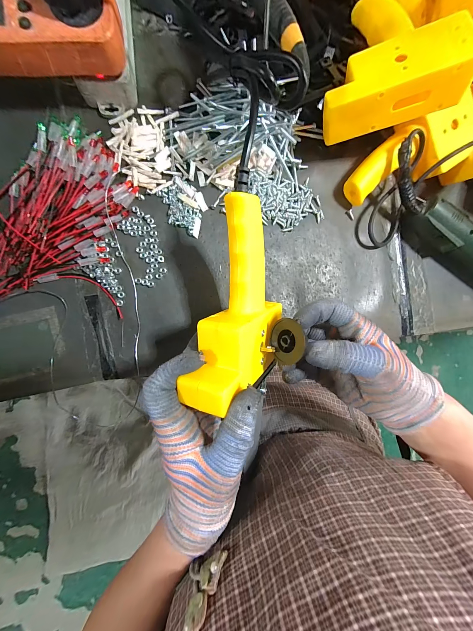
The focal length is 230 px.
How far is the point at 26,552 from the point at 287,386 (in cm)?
133.9

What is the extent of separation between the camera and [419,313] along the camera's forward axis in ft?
1.035

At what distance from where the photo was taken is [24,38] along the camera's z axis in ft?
0.620

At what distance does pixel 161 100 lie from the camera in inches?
10.65

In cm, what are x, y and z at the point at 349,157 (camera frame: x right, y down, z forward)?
(14.7, -20.5, 30.3)

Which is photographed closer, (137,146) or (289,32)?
(289,32)

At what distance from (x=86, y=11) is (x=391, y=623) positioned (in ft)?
1.487

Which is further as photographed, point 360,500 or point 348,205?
point 348,205

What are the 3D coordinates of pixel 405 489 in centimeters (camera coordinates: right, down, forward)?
(12.5, 12.9, 17.2)

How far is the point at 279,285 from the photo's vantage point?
0.288 metres

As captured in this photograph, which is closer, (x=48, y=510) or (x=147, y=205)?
(x=147, y=205)

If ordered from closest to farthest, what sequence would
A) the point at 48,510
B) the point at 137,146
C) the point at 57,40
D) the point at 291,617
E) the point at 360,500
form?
the point at 291,617, the point at 360,500, the point at 57,40, the point at 137,146, the point at 48,510

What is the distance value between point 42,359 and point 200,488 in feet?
0.724

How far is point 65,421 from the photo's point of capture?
95.0cm

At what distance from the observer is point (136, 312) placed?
262mm

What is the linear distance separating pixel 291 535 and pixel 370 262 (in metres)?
0.299

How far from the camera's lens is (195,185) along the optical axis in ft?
0.893

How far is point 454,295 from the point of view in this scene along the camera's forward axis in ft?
1.068

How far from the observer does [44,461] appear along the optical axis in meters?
0.949

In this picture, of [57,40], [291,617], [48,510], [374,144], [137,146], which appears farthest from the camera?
[48,510]

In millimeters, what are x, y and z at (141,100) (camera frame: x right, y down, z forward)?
(-108, -245, 264)

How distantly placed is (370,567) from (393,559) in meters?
0.015

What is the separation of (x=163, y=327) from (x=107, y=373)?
0.262 ft
